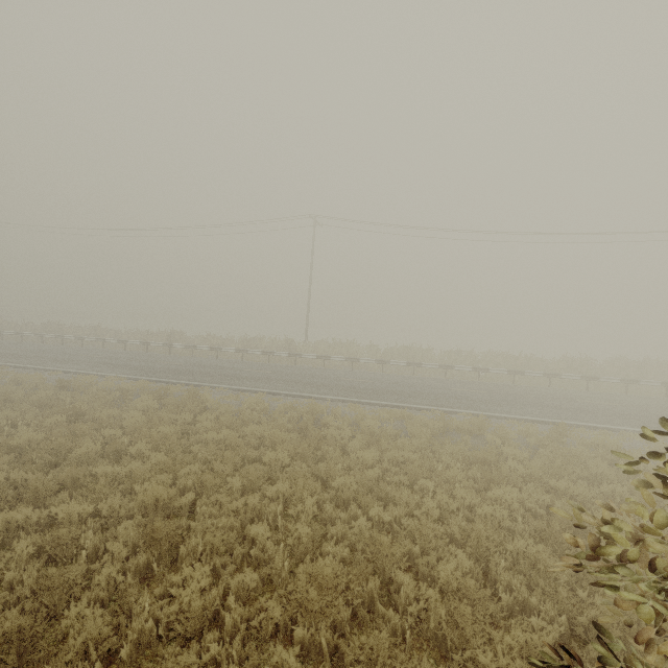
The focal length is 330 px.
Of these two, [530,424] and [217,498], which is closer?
[217,498]

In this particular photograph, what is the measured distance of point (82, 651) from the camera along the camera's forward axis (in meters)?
3.78

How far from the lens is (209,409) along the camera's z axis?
12.8 metres

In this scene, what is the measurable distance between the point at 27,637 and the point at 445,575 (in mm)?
5149

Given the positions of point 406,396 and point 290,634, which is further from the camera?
point 406,396

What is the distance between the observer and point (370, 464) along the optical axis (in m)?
9.13

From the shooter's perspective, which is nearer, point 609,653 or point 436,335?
point 609,653

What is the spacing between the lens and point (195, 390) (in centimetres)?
1414

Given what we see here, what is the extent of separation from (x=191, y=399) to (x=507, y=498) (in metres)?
10.5

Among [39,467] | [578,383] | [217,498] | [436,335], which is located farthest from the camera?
[436,335]

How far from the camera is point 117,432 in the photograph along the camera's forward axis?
9.65 m

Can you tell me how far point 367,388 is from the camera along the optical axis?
1664 centimetres

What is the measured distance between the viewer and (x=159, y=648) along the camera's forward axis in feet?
12.9

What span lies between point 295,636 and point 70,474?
5.83m

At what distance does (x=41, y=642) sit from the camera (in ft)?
12.6

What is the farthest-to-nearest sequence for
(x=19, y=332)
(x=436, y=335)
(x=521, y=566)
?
(x=436, y=335)
(x=19, y=332)
(x=521, y=566)

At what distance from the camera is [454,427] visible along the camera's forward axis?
11.9 metres

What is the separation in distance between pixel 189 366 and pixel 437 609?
1856 centimetres

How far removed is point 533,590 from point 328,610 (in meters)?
3.40

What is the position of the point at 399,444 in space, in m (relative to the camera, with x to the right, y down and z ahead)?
(1.84, 3.11, 9.43)

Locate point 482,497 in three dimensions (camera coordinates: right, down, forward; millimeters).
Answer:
(3265, 3586, 7332)

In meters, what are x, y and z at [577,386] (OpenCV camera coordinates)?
(15.44, 3.34, 21.16)
